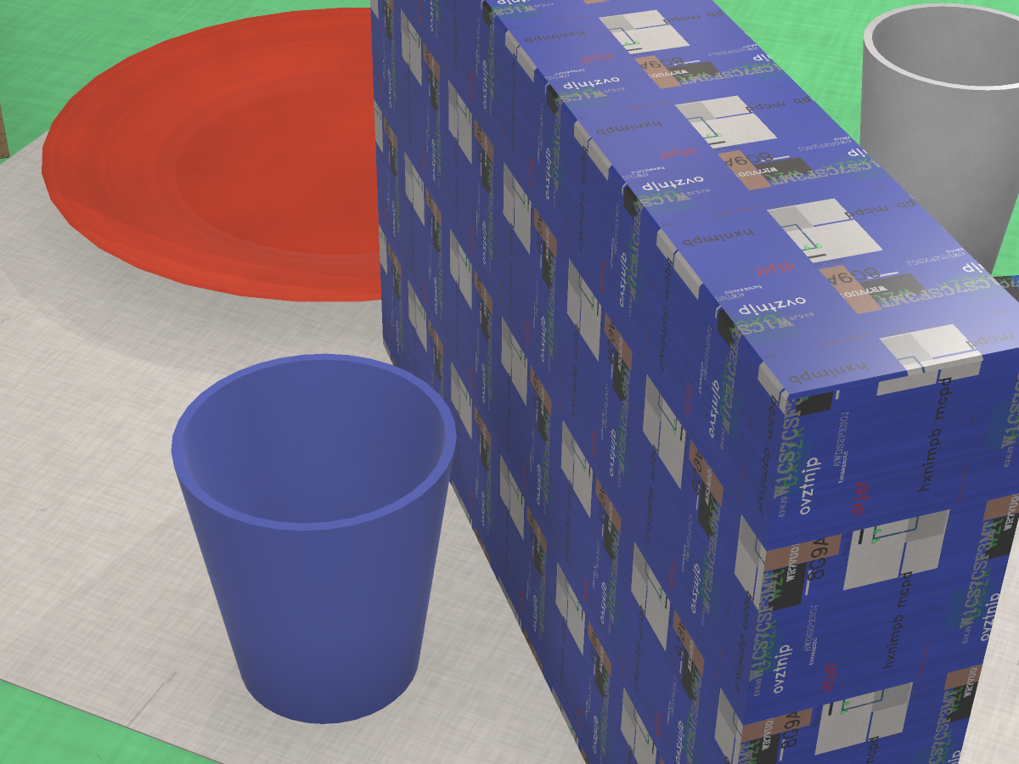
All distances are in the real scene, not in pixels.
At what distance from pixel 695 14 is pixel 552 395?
0.106 metres

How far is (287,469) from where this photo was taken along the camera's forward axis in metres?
0.530

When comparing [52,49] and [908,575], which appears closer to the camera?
[908,575]

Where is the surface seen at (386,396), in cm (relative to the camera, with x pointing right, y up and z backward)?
(-3.6, -0.4, -51.5)

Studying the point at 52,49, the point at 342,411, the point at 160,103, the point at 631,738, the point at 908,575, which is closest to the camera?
the point at 908,575

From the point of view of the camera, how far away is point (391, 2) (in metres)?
0.558

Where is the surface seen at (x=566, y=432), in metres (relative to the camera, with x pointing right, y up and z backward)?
(0.015, -0.013, -0.461)

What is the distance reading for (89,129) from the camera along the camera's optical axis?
0.773 meters

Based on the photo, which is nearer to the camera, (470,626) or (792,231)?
(792,231)

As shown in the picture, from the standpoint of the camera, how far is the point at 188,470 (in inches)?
18.64

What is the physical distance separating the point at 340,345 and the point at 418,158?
12.7 centimetres

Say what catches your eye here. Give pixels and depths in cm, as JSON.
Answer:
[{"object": "cup", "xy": [319, 582], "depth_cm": 47.0}]

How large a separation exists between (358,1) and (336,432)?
1.472 feet

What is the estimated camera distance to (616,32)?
448 millimetres

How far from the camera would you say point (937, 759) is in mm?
409

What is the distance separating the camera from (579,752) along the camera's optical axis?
508 millimetres

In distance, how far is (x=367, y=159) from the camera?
776 mm

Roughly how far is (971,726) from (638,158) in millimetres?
223
